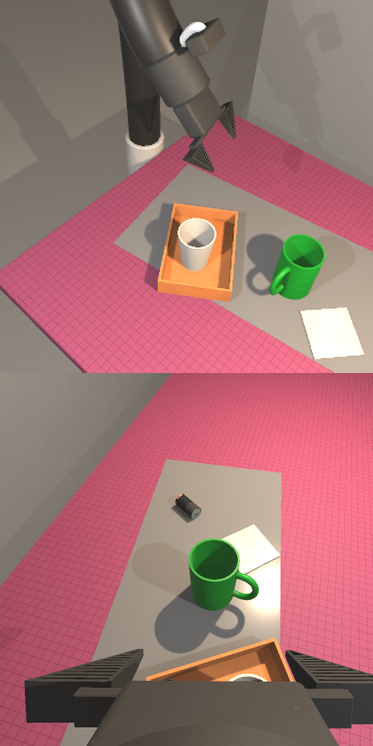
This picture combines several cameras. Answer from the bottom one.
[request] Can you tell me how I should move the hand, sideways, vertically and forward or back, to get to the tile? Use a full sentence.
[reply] In gripper coordinates, the offset from the fingertips to the tile is 2.6 in right, 1.8 in up and 13.5 in forward.
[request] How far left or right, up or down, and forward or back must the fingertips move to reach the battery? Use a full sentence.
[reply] The arm brings its fingertips to the battery by translating the gripper 2.0 in left, 5.0 in up and 14.7 in forward.
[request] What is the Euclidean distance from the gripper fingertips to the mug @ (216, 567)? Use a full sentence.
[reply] The separation between the fingertips and the mug @ (216, 567) measures 11.5 in.
